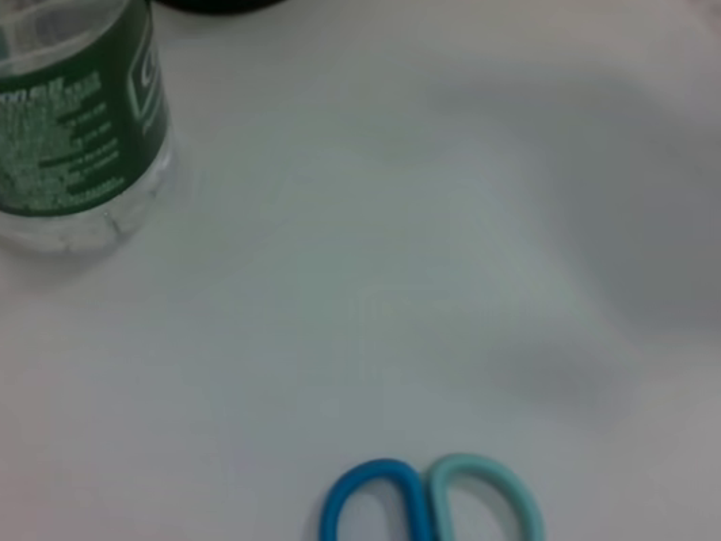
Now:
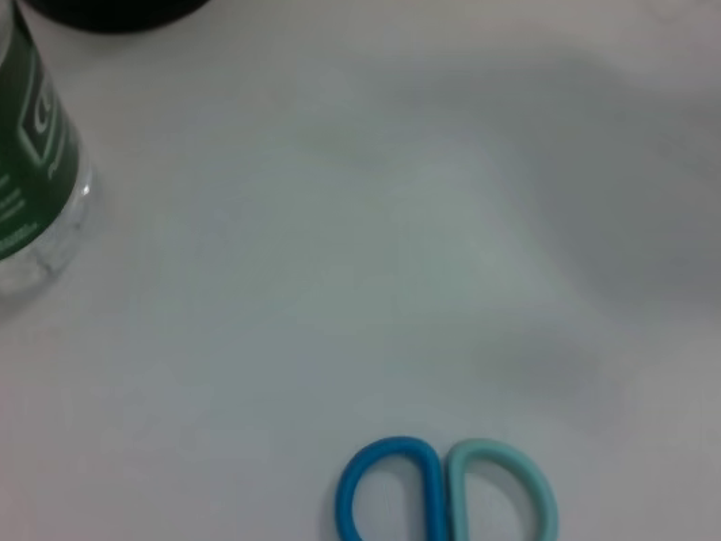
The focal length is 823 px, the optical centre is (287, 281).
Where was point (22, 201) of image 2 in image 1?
[116, 152]
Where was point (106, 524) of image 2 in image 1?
[154, 487]
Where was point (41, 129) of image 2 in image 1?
[145, 82]
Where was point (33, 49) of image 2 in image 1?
[148, 8]
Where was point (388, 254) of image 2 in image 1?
[455, 255]
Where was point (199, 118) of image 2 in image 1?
[279, 104]
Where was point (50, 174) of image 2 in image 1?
[144, 130]
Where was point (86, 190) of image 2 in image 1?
[165, 162]
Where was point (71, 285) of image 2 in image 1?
[139, 250]
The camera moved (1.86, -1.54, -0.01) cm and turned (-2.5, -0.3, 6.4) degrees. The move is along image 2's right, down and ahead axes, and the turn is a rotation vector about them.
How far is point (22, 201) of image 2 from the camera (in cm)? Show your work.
In image 1: (116, 152)
Lens distortion: small
Corrected for the turn = (116, 152) rotated by (2.5, 0.3, -6.4) degrees = (104, 135)
Disparity in x = 104 - 22 = 82 px
Pixels from centre = 104 - 287 = -183 px
Depth = (focal length * move right - pixels from centre * move ahead) / disparity = (823 * 1.86 - (-183) * (-0.01)) / 82 = (1530.78 - 1.83) / 82 = 1528.95 / 82 = 18.6 cm
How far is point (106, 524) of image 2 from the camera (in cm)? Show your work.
In image 1: (154, 487)
Lens distortion: small
Corrected for the turn = (154, 487) rotated by (2.5, 0.3, -6.4) degrees = (181, 462)
Disparity in x = 181 - 106 = 75 px
Pixels from centre = 181 - 287 = -106 px
Depth = (focal length * move right - pixels from centre * move ahead) / disparity = (823 * 1.86 - (-106) * (-0.01)) / 75 = (1530.78 - 1.06) / 75 = 1529.72 / 75 = 20.4 cm
